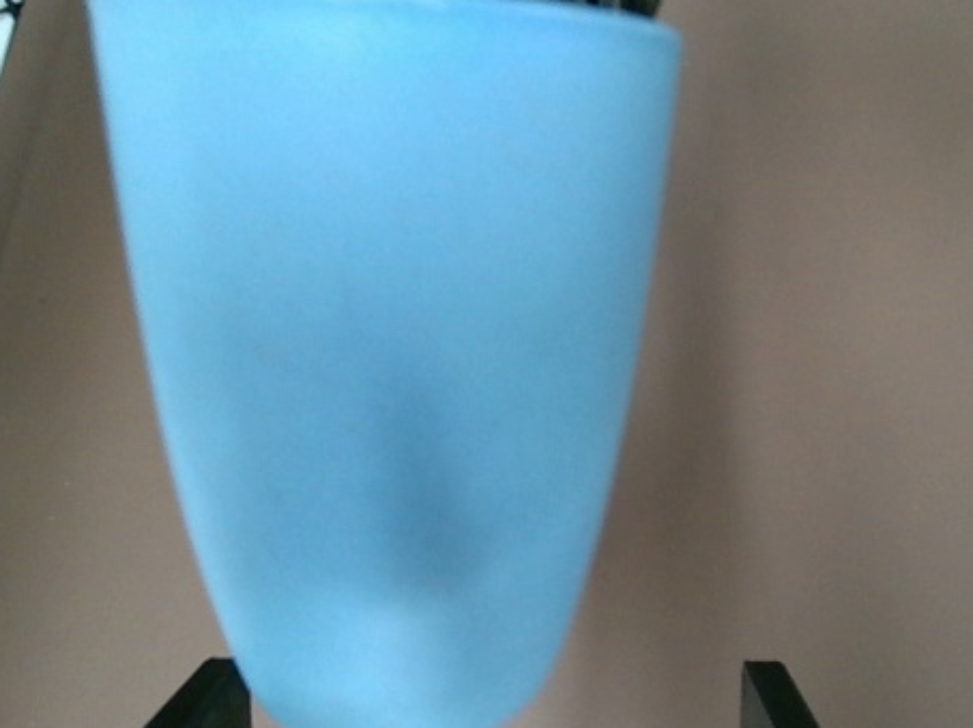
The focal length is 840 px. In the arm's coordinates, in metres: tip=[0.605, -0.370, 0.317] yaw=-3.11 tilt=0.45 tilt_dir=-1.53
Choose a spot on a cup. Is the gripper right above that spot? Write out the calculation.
Cup: at (389, 190)
Going straight down, the gripper lands at: (500, 676)
Gap right in the picture ~ -0.010 m
Gap up in the picture ~ 0.063 m
Picture right, in the arm's axes = (cos(yaw), sin(yaw)) = (cos(-3.11), sin(-3.11)) = (-1.000, -0.032)
Picture up, in the arm's axes = (-sin(yaw), cos(yaw)) = (0.032, -1.000)
Move = gap right * picture right + gap up * picture up = -0.010 * (-1.000, -0.032) + 0.063 * (0.032, -1.000) = (0.012, -0.063) m
Goal = tip + move = (0.605, -0.370) + (0.012, -0.063) = (0.617, -0.433) m
Length of the move = sqrt(0.012**2 + (-0.063)**2) = 0.064 m
Lined up (within 0.02 m)? 0.064 >= 0.02, so no
